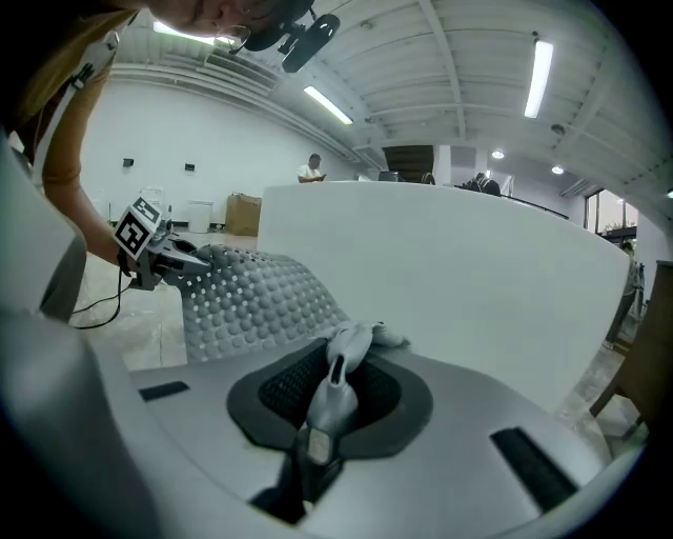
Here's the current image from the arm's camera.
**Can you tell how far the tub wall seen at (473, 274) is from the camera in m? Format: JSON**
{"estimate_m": 0.271}

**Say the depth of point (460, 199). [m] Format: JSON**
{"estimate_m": 0.271}

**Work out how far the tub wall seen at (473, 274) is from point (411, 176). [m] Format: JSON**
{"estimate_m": 4.511}

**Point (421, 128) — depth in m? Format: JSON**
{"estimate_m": 2.383}

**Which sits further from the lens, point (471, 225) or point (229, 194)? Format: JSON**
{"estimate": "point (229, 194)"}

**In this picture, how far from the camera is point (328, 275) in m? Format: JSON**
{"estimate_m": 0.518}

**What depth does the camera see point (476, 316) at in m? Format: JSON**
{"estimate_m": 0.267}

